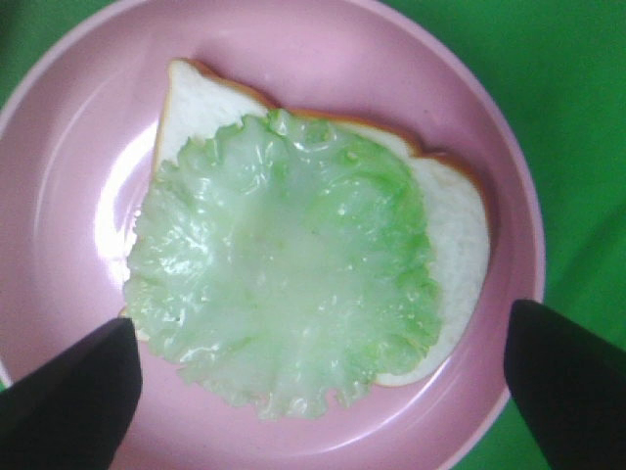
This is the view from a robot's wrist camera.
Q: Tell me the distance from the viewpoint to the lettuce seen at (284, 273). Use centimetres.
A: I'd estimate 17.9 cm.
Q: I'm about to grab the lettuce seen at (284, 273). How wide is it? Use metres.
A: 0.112 m, roughly.
